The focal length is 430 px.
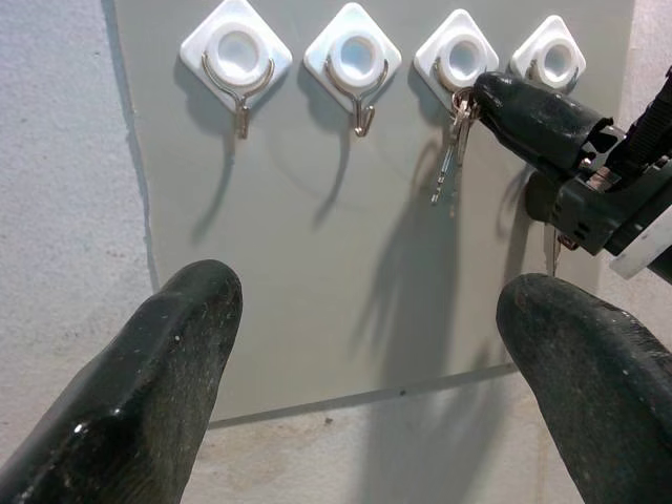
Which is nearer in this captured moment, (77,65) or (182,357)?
(182,357)

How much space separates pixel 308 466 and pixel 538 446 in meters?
0.191

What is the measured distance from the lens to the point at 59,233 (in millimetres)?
208

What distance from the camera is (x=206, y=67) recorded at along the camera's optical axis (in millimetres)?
199

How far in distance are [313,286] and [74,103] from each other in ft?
0.496

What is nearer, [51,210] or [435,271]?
[51,210]

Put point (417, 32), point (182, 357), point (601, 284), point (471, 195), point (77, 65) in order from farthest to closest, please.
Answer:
point (601, 284) > point (471, 195) > point (417, 32) > point (77, 65) > point (182, 357)

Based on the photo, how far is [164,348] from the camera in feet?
0.206

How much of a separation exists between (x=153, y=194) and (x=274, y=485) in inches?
8.01

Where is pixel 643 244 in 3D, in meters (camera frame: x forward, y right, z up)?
(0.171, 0.124, 0.003)

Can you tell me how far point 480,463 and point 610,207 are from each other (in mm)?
238

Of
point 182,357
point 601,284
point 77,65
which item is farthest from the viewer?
point 601,284

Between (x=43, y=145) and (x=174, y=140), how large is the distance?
0.195ft

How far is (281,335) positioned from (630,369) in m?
0.206

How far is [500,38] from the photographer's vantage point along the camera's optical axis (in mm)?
241

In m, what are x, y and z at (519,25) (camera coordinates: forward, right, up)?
(0.243, 0.104, 0.132)

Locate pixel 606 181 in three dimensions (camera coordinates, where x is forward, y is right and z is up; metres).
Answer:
(0.180, 0.114, 0.031)

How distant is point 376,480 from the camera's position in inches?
11.92

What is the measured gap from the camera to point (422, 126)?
24.1cm

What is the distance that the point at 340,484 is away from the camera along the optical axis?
295mm

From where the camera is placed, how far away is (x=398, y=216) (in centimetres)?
25.1

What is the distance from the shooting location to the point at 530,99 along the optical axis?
199mm

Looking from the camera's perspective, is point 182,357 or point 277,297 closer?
point 182,357
